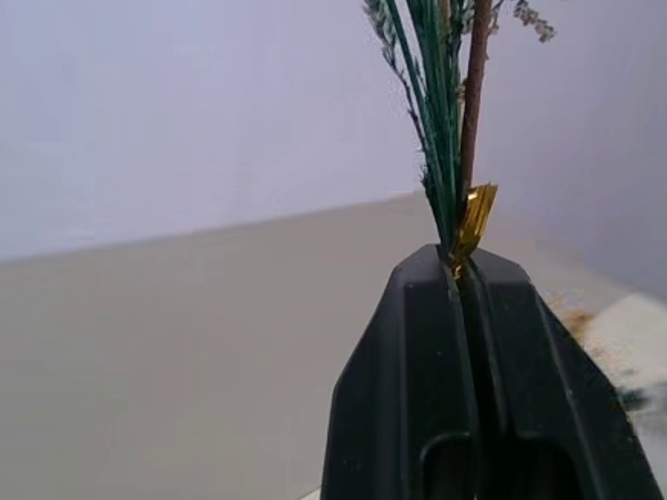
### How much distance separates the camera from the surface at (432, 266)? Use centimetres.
8.6 centimetres.

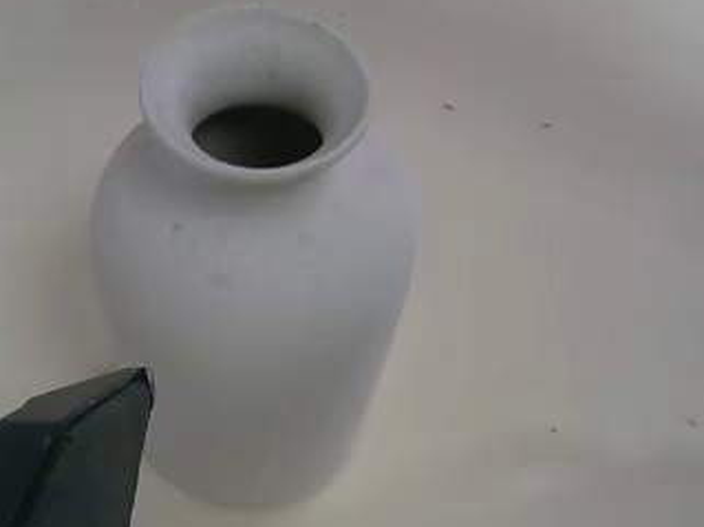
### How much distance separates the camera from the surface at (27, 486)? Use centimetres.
6.9 centimetres.

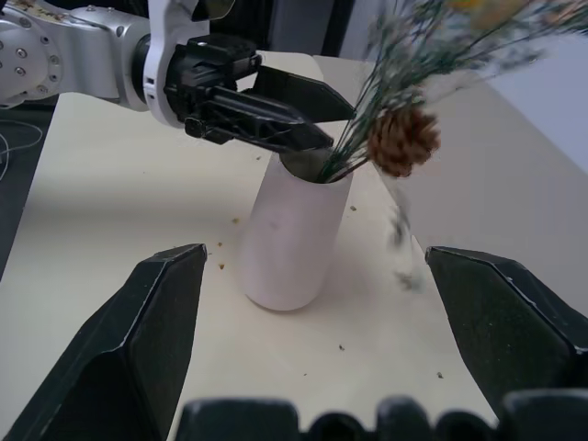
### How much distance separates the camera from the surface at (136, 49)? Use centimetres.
23.4 centimetres.

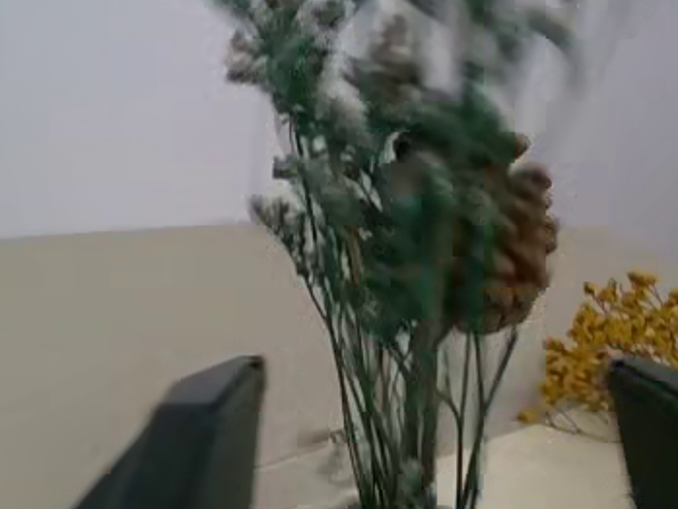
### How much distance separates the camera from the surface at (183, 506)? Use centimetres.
7.0 centimetres.

